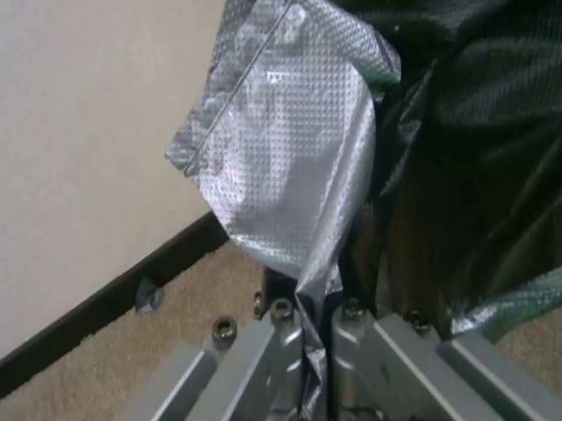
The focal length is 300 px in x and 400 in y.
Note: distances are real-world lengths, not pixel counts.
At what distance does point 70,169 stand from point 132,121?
90mm

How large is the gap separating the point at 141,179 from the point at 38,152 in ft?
0.371

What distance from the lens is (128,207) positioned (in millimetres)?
422

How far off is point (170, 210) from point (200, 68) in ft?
0.552

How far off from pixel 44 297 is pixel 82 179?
173mm

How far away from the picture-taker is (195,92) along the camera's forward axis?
375mm

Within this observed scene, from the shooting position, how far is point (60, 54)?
0.306 meters

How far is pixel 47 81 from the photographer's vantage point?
0.313 metres

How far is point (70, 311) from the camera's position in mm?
467

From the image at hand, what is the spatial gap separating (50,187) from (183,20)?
22.8 centimetres

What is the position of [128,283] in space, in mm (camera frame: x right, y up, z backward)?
(-241, -87, -472)

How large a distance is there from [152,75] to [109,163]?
106 millimetres

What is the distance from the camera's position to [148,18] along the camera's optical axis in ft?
1.045

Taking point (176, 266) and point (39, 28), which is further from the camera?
point (176, 266)

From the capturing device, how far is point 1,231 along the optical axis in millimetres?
370

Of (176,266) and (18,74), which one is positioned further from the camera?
(176,266)

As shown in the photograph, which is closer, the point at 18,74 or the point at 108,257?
the point at 18,74

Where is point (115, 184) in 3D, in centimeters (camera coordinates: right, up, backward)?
(-22.0, 2.6, -39.8)

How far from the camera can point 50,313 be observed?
45.7 centimetres

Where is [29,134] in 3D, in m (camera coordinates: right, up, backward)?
(-0.280, 0.064, -0.331)

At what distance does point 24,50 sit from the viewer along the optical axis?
0.965ft
